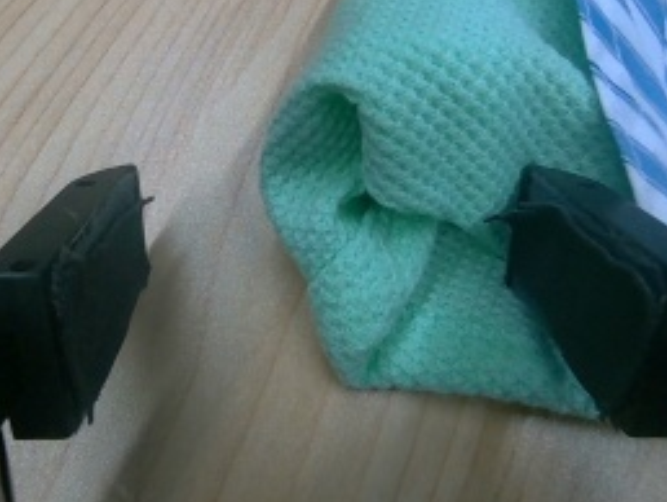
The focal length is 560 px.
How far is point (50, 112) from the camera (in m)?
0.116
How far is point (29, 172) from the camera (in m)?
0.111
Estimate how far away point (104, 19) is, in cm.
12.5
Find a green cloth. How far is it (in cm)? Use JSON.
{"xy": [440, 97], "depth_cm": 8.3}
